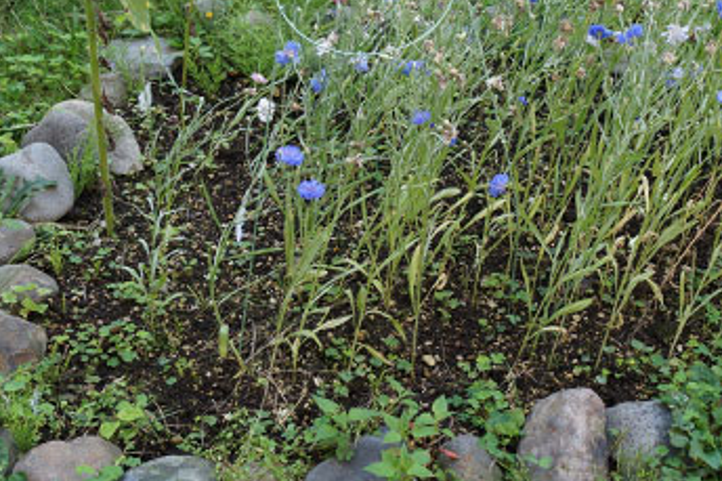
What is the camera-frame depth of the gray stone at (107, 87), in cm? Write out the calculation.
Opposite edges: (79, 93), (127, 93)
True size across the view ≈ 15.7 cm
Size in the image = 127 - 79 = 48 px
Focal length ≈ 1080 px
Distance = focal length · true size / size in the image = 1080 · 15.7 / 48 = 353.2 cm
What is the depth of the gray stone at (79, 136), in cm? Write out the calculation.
Opposite edges: (36, 123), (143, 167)
True size across the view ≈ 34.6 cm
Size in the image = √((143 - 36)² + (167 - 123)²) = 116 px
Distance = focal length · true size / size in the image = 1080 · 34.6 / 116 = 322.1 cm
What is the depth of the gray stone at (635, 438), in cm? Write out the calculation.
Opposite edges: (631, 401), (631, 475)
True size across the view ≈ 17.3 cm
Size in the image = 475 - 401 = 74 px
Distance = focal length · true size / size in the image = 1080 · 17.3 / 74 = 252.5 cm
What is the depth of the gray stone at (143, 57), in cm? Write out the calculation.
Opposite edges: (105, 55), (181, 55)
True size across the view ≈ 25.3 cm
Size in the image = 181 - 105 = 76 px
Distance = focal length · true size / size in the image = 1080 · 25.3 / 76 = 359.5 cm
